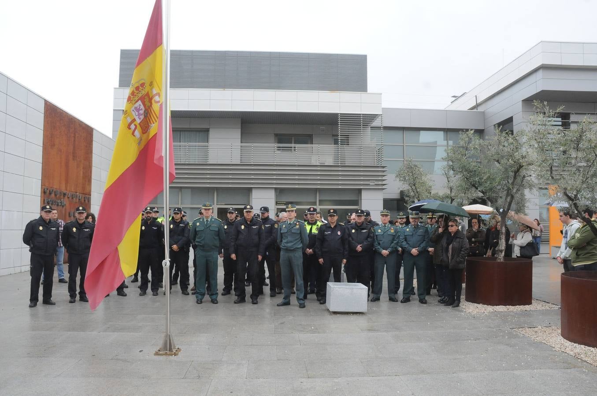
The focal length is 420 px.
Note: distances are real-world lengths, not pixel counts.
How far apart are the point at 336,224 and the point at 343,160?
11918 millimetres

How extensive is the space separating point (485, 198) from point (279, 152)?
11789 mm

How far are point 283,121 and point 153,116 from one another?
16.0 metres

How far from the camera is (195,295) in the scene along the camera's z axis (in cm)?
945

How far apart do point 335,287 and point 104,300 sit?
494 centimetres

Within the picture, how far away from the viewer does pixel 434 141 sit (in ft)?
75.7

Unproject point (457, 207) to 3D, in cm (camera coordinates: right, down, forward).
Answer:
(326, 19, 859)

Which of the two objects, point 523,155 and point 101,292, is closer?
point 101,292

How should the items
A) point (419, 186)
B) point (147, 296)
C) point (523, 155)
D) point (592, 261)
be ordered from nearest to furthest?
1. point (592, 261)
2. point (523, 155)
3. point (147, 296)
4. point (419, 186)

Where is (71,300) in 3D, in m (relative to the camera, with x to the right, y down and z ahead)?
(-4.68, 2.11, 8.61)

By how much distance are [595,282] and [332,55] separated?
19.6 meters

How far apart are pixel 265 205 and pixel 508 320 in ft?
45.9

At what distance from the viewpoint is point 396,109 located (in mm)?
22797

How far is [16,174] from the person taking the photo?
1261 cm

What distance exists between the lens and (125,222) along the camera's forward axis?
5.11 meters

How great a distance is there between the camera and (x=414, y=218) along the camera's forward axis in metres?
9.06

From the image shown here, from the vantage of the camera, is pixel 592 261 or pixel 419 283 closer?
pixel 592 261

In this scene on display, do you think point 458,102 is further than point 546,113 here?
Yes

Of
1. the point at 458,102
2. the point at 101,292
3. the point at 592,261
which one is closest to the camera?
the point at 101,292

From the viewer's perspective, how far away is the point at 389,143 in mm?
22922

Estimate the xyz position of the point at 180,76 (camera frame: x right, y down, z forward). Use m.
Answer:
(-6.25, -6.45, 22.14)

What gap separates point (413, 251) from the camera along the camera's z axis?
8.84 m

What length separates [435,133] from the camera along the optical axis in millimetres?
23188
